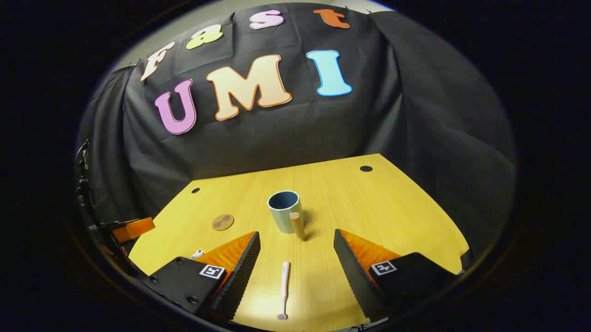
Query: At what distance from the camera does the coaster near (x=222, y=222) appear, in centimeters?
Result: 41.4 cm
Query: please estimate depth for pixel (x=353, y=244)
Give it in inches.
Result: 4.2 in
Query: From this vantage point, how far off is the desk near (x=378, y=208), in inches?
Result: 13.8 in
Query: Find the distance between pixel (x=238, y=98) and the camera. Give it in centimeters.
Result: 55.7 cm
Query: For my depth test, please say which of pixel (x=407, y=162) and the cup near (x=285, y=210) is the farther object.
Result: Pixel (x=407, y=162)
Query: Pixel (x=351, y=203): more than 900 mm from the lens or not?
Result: Nope
